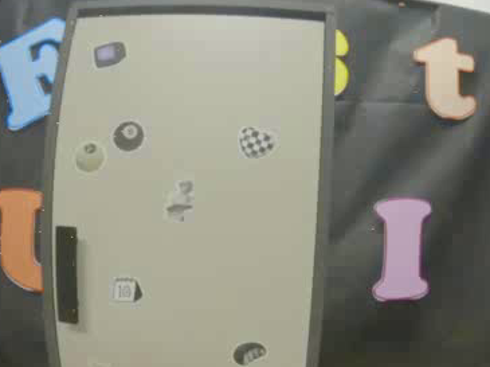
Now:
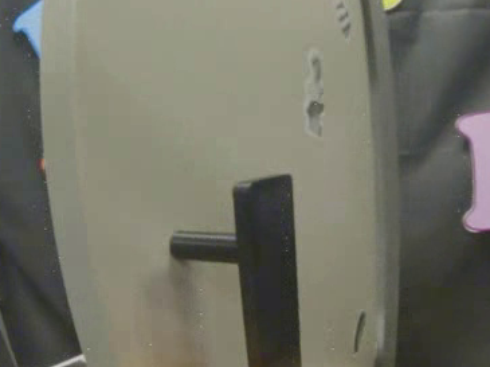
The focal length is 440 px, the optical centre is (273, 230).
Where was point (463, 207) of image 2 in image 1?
[374, 279]
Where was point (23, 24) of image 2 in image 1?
out of view
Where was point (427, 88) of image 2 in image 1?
[354, 172]
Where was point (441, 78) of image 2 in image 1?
[367, 164]
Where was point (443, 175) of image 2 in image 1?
[360, 249]
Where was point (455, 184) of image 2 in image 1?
[370, 258]
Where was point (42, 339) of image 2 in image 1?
out of view
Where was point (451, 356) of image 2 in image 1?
out of view
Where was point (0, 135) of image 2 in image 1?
out of view
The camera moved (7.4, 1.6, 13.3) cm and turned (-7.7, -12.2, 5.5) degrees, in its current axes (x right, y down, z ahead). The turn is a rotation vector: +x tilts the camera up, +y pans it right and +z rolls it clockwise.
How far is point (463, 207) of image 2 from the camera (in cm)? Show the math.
In image 1: (374, 279)
Lens distortion: too large to triangulate
Depth by eye ~ 94.6 cm
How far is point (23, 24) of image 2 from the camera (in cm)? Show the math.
In image 1: out of view, so can't triangulate
Depth by eye ~ 99.8 cm
